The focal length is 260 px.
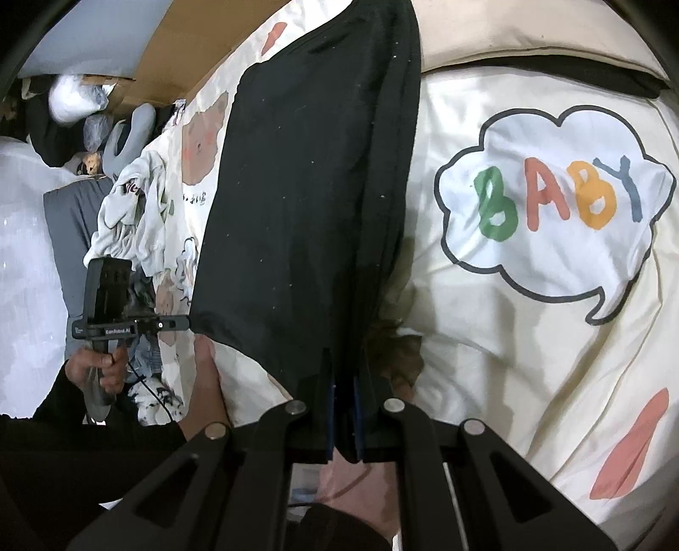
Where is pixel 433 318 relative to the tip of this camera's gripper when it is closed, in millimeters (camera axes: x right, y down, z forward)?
(58, -17, 33)

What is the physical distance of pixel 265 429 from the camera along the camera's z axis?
6.6 centimetres

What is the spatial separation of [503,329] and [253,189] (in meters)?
0.25

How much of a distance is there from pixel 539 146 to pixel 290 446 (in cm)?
19.0

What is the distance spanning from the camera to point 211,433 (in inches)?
2.44

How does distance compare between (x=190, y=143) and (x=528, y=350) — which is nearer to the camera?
(x=528, y=350)

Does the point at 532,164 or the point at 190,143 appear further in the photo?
the point at 190,143

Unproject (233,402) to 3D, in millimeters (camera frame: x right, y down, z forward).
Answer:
(-171, 179, 356)

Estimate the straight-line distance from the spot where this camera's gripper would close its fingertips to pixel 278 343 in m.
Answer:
0.10

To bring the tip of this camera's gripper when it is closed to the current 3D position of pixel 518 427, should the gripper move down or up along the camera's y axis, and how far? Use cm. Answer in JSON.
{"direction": "down", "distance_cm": 5.8}

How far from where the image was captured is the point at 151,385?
0.63 meters

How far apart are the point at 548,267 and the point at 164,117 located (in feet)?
3.13

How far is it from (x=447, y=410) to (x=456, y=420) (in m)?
0.01

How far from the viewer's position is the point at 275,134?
21.7cm

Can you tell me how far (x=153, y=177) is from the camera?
508mm

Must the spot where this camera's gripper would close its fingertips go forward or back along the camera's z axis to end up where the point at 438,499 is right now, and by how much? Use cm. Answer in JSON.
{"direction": "back", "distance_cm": 8.9}

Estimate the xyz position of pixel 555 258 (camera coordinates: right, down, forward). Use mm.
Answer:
(125, -18, 115)

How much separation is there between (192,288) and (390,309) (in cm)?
38.6

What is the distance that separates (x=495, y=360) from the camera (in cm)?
14.1

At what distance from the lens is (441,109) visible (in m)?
0.13

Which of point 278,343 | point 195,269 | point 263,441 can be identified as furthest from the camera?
point 195,269

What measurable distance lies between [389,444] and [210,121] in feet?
1.76

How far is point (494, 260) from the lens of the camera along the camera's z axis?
0.14 m

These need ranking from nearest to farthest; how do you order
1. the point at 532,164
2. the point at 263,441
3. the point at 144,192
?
1. the point at 263,441
2. the point at 532,164
3. the point at 144,192

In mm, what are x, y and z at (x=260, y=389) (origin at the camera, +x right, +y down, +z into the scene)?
(-103, 127, 301)

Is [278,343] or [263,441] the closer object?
[263,441]

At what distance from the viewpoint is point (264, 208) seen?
22.8 centimetres
